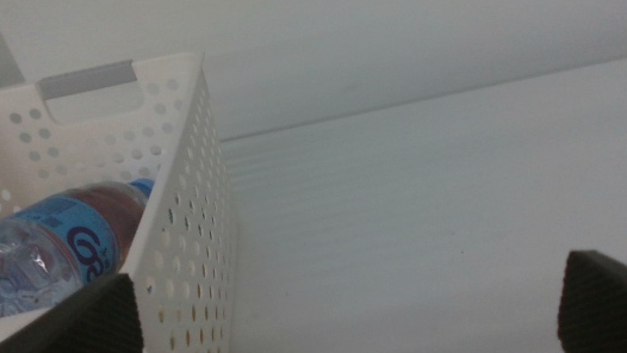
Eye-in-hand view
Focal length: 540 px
- Of the spot at (376, 352) and the spot at (573, 278), which is a longer way from the camera?
= spot at (376, 352)
- From where the camera sits, does the spot at (12, 283) lie nearer than the spot at (602, 237)? (Y/N)
= Y
- Find the distance between the spot at (426, 338) and the camera. [inches]
= 13.0
- Could you estimate how far the spot at (128, 178) is from the camera? [inches]
= 17.4
- Could you work out the distance between the spot at (128, 178) and the spot at (12, 283)? [inches]
= 6.1
- What distance separates the spot at (410, 314) from the camera? [inches]
= 13.7
